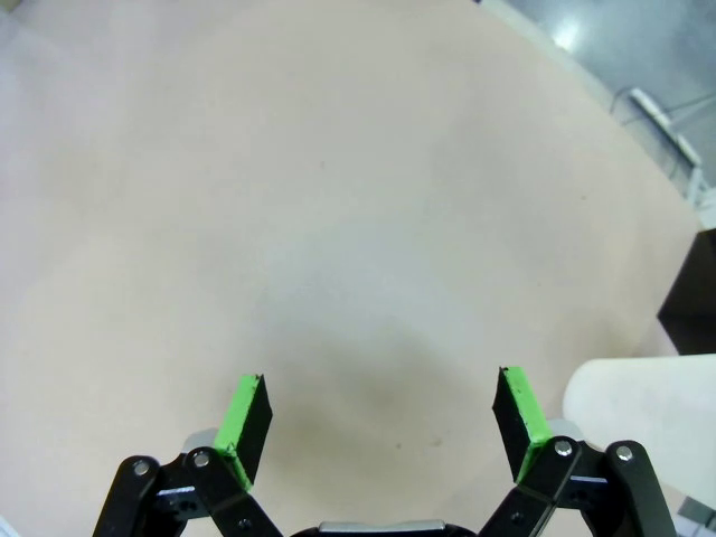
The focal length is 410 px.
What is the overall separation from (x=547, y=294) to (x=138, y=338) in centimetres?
27.6

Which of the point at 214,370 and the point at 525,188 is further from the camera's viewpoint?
the point at 525,188

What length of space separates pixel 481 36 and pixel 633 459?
1.035 feet

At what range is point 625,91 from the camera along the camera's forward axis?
4.203 ft

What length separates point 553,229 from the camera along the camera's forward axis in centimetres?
27.0

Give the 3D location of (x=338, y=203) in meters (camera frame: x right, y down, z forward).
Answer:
(-0.012, -0.048, 0.253)

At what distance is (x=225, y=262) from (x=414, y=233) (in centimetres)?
12.0

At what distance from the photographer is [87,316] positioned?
0.745 feet

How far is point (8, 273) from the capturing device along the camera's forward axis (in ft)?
0.722

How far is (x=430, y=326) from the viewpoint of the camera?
0.831 feet

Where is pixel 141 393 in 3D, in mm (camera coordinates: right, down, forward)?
(-138, 73, 228)

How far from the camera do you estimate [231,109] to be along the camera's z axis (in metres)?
0.250

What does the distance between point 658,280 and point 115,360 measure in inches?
16.48

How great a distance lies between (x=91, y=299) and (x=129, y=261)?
0.038 m

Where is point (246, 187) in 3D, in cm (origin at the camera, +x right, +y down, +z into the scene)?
(-7.1, -5.8, 24.7)

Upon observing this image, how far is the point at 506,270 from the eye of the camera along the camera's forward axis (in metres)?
0.263

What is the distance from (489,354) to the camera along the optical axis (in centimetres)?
25.6

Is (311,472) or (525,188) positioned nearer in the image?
(311,472)

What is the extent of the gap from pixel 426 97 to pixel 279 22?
125mm

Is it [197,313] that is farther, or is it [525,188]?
[525,188]

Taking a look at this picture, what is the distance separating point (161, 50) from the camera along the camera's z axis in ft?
0.811
